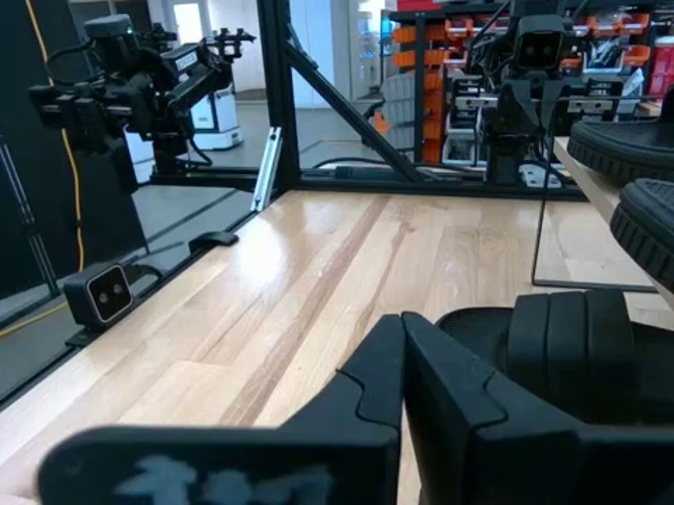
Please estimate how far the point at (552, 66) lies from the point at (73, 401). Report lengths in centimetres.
roughly 57.0 cm

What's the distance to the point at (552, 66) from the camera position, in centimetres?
roughly 47.5 cm

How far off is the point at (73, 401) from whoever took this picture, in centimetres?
roughly 39.3 cm

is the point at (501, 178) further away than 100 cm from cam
no

